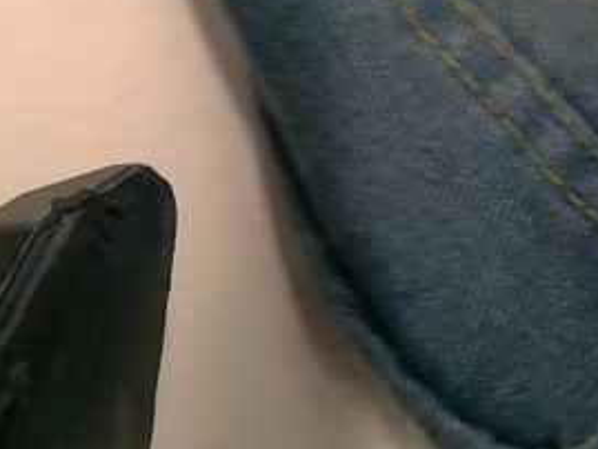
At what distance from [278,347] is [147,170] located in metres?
0.030

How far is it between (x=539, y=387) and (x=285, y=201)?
40 millimetres

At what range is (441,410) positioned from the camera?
10.1 cm

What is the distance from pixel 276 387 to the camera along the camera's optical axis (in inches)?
4.38

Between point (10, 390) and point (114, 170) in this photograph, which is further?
point (114, 170)

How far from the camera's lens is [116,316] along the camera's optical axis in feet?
0.274

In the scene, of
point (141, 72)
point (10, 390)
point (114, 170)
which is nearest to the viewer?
point (10, 390)

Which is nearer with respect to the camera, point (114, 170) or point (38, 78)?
point (114, 170)

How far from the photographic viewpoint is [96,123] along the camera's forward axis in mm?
121

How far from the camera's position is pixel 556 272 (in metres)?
0.099

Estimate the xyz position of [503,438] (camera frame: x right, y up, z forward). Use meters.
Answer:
(0.023, -0.024, 0.100)

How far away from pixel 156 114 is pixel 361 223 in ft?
0.118

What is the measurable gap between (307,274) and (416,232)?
0.74 inches

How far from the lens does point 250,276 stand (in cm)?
11.4

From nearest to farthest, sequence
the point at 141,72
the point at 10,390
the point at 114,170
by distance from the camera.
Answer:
the point at 10,390
the point at 114,170
the point at 141,72

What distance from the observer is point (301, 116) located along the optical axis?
102 mm

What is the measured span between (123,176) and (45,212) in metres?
0.013

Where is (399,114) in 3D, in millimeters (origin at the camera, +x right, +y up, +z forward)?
(12, 13, 100)

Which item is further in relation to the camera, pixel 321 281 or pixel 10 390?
pixel 321 281

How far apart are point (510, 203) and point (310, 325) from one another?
0.098 ft

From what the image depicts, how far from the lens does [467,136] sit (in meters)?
0.100

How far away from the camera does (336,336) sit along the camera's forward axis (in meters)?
0.112

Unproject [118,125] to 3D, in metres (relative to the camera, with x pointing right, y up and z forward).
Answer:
(-0.024, 0.014, 0.121)
